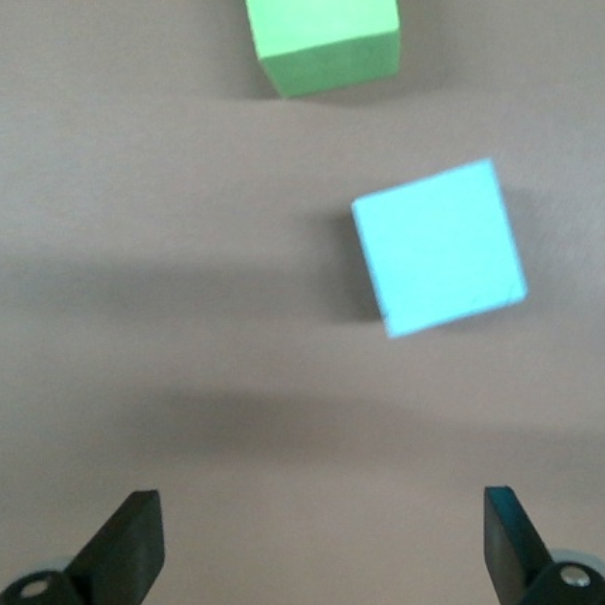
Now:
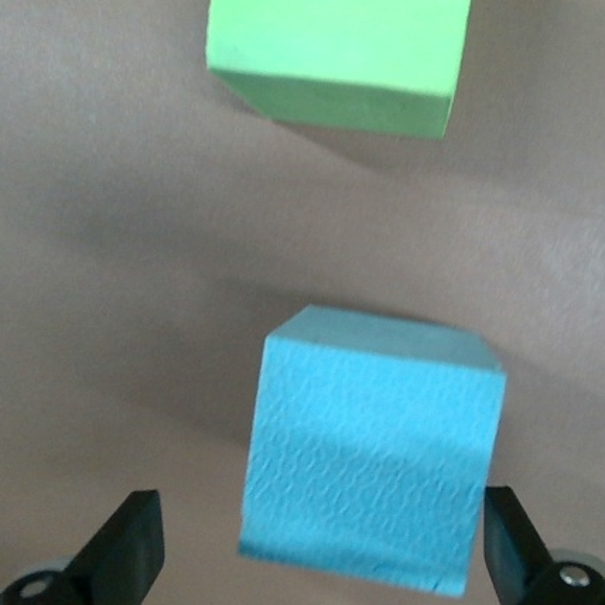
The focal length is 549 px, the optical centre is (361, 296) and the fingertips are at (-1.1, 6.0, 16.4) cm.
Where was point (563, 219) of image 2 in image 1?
[489, 98]
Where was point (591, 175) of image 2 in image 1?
[497, 65]
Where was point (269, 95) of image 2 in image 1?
[291, 71]
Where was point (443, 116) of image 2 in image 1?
[395, 50]
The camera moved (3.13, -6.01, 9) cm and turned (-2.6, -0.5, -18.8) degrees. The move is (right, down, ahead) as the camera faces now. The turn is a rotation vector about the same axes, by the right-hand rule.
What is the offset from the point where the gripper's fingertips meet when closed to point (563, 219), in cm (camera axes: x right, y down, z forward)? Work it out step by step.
Match in image 1: (489, 98)
Lens distortion: small
Corrected for the turn = (489, 98) rotated by (2.6, 0.5, 18.8) degrees = (558, 123)
Disparity in y = 123 - 219 = -96 px
Pixels from centre = 123 - 296 = -173 px
Depth = (focal length * move down - pixels from centre * move ahead) / disparity = (549 * (-6.01) - (-173) * 9) / (-96) = (-3299.49 - (-1557)) / (-96) = -1742.49 / (-96) = 18.2 cm
Right of the camera = (x - centre x) * depth / focal length = (563 - 361) * 18.2 / 549 = 6.7 cm
Down from the camera = (y - centre y) * depth / focal length = (219 - 296) * 18.2 / 549 = -2.6 cm
Offset = (right, down, depth) - fingertips = (6.7, -2.6, 18.2) - (-1.1, 6.0, 16.4) = (7.8, -8.6, 1.8) cm
Is that point where the fingertips would close? no
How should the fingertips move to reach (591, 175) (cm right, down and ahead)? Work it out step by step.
Match in image 1: (497, 65)
Lens distortion: small
Corrected for the turn = (497, 65) rotated by (2.6, 0.5, 18.8) degrees = (577, 94)
Disparity in y = 94 - 175 = -81 px
Pixels from centre = 94 - 296 = -202 px
Depth = (focal length * move down - pixels from centre * move ahead) / disparity = (549 * (-6.01) - (-202) * 9) / (-81) = (-3299.49 - (-1818)) / (-81) = -1481.49 / (-81) = 18.3 cm
Right of the camera = (x - centre x) * depth / focal length = (591 - 361) * 18.3 / 549 = 7.7 cm
Down from the camera = (y - centre y) * depth / focal length = (175 - 296) * 18.3 / 549 = -4.0 cm
Offset = (right, down, depth) - fingertips = (7.7, -4.0, 18.3) - (-1.1, 6.0, 16.4) = (8.8, -10.0, 1.9) cm
Is that point where the fingertips would close? no
